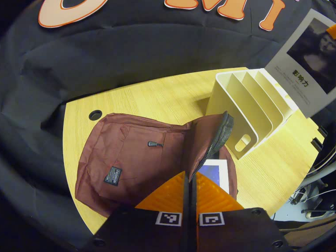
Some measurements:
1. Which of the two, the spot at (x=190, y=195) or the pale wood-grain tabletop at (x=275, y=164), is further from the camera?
The pale wood-grain tabletop at (x=275, y=164), I'd say.
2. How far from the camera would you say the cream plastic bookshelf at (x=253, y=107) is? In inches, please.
15.1 inches from the camera.
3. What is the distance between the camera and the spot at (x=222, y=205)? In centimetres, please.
Roughly 7.8 centimetres.
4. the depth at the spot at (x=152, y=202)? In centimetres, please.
Roughly 8.8 centimetres from the viewpoint.
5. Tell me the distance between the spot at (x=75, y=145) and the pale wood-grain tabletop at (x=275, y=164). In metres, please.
Close to 0.728 metres.
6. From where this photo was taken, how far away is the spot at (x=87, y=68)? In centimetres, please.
About 42.7 centimetres.
